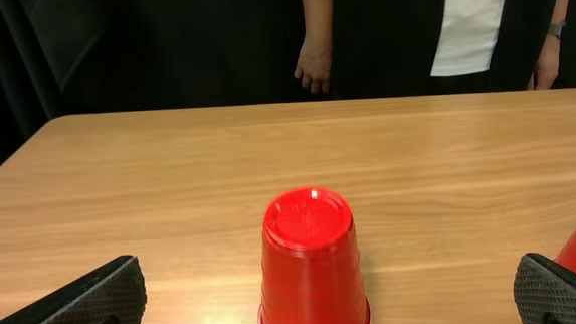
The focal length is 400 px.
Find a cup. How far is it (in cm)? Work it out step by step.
Pixel: (314, 311)
Edges: (262, 279), (362, 279)
Size in the image = 362 − 262 = 100 px
True size ≈ 7.4 cm
Depth = focal length × true size / size in the image = 400 × 7.4 / 100 = 29.6 cm
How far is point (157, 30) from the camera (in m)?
0.70
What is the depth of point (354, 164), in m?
0.51
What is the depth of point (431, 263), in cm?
37.6
